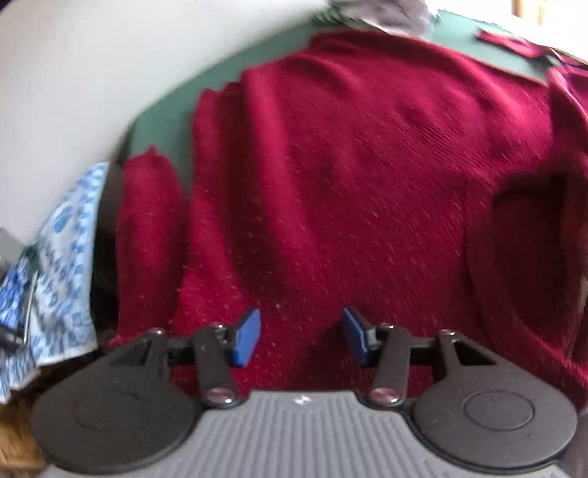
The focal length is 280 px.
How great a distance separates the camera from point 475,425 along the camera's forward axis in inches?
1.64

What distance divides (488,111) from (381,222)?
0.17 m

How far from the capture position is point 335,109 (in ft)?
0.88

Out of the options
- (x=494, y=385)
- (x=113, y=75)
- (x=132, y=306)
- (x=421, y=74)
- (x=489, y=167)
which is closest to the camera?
(x=494, y=385)

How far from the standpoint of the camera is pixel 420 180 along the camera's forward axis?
7.46 inches

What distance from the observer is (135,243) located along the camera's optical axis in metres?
0.26

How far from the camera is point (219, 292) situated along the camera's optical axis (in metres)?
0.20

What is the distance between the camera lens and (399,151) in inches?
8.25

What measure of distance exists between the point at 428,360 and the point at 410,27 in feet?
1.78

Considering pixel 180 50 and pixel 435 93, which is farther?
pixel 180 50

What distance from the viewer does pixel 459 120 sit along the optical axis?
0.21 m

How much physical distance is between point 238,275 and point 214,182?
111 mm

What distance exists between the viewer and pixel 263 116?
0.940ft

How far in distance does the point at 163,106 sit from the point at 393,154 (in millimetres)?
513

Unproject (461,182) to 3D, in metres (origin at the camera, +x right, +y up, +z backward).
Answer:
(0.122, 0.043, -0.178)

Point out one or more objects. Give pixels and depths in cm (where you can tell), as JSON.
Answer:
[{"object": "green table cover", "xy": [161, 121], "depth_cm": 45.9}, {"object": "blue-and-white patterned cloth", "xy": [60, 267]}, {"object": "dark red knit sweater", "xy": [371, 177], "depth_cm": 20.6}]

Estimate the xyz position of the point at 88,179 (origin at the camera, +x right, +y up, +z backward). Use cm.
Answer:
(-45.9, 13.6, -49.5)

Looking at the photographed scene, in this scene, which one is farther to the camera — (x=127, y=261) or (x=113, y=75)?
(x=113, y=75)
